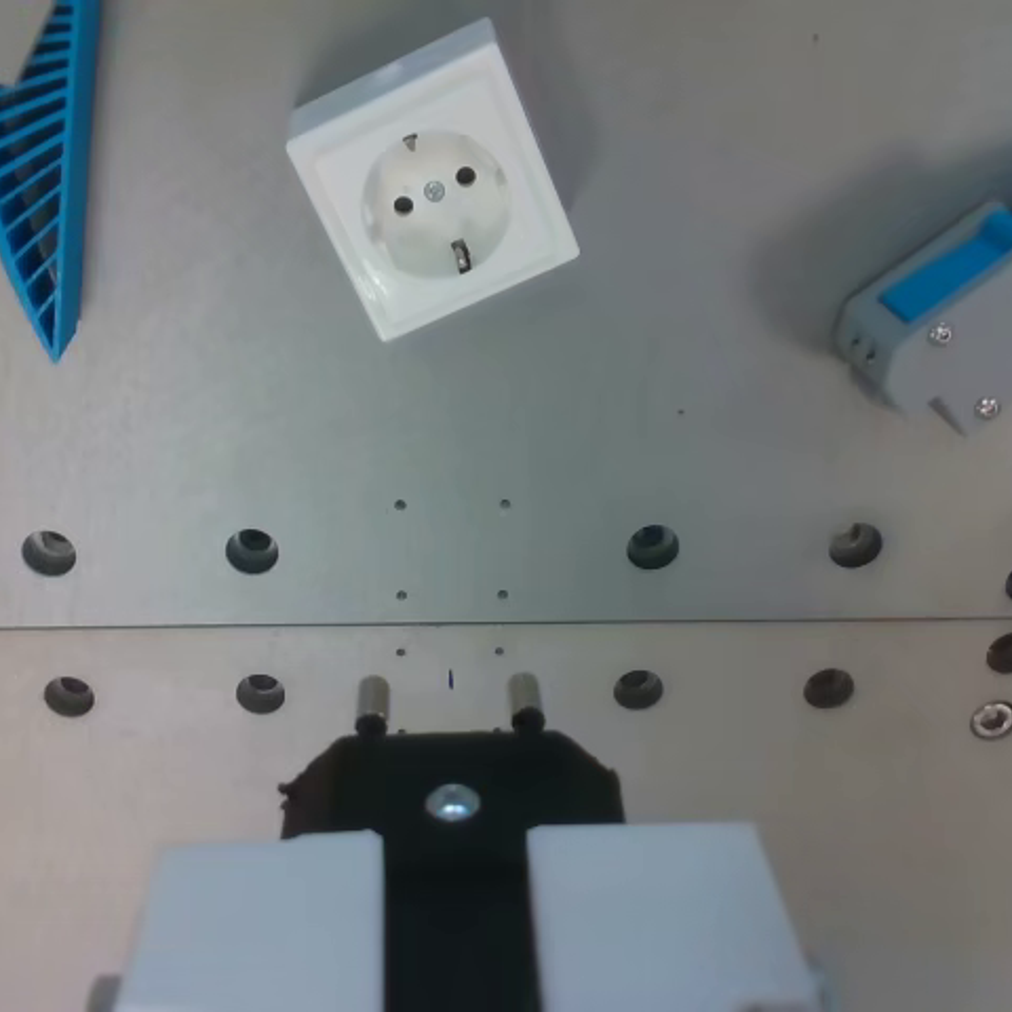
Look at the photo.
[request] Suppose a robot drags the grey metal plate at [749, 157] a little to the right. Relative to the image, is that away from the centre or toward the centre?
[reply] away from the centre
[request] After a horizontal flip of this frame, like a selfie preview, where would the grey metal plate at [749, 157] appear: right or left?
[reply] left
